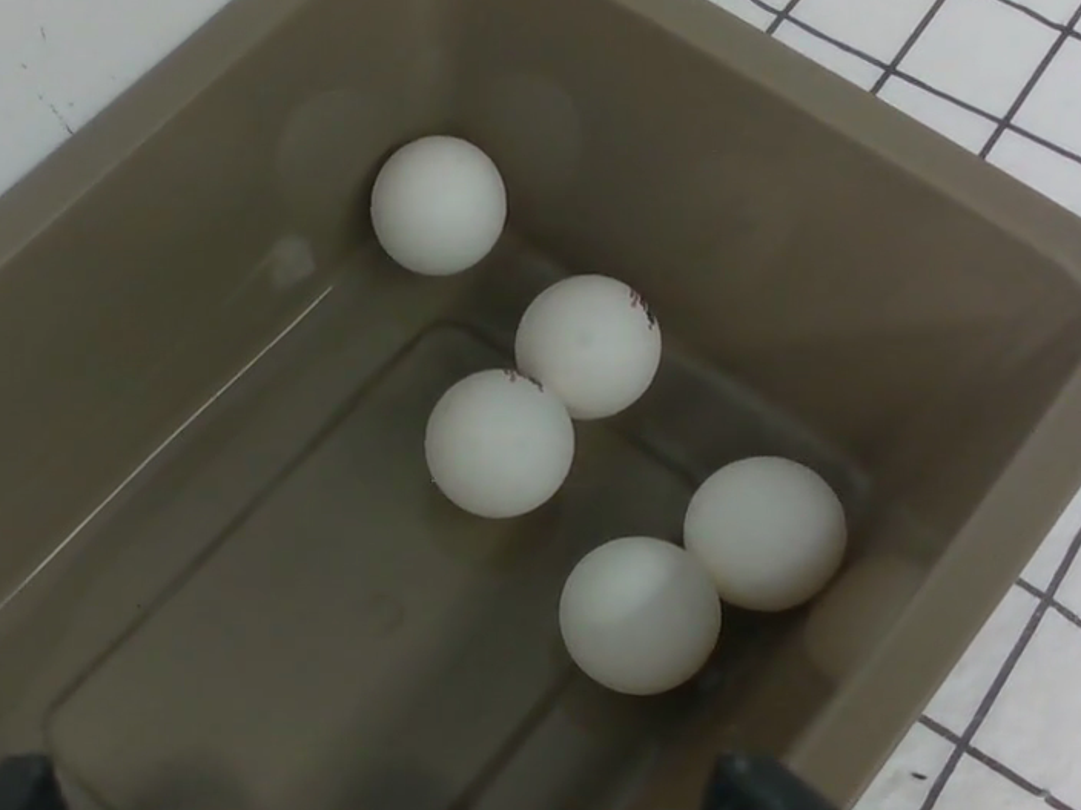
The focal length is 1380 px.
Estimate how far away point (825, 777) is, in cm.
27.5
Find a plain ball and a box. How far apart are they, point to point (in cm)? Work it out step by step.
Plain ball: at (763, 514), depth ≈ 36.5 cm
Box: at (68, 533), depth ≈ 39.8 cm
Difference across the image ≈ 19.0 cm
Depth difference = 39.8 - 36.5 = 3.3 cm
Distance = √(difference across the image² + depth difference²) = √(19.0² + 3.3²) = 19.3 cm
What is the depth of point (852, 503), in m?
0.403
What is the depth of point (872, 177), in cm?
35.1
